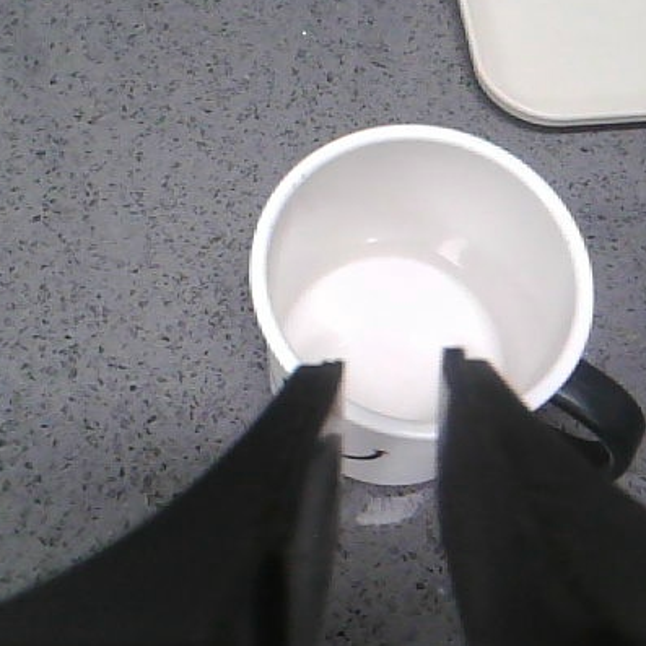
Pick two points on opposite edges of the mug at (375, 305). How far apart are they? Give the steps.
True span ≈ 9.1 cm
Edges: (256, 311), (592, 296)
Span in the image = √((592 - 256)² + (311 - 296)²) = 336 px
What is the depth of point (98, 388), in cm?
27.5
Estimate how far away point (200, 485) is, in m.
0.083
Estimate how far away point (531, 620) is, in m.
0.075
